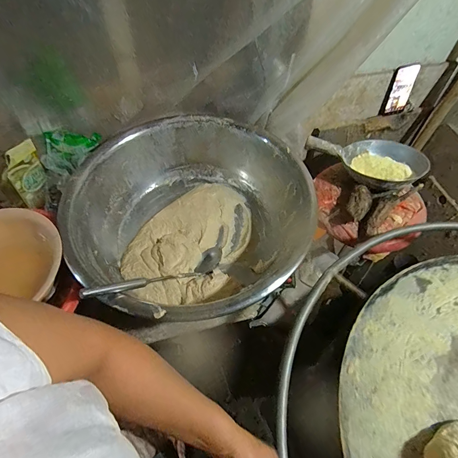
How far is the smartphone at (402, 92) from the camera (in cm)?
97.2
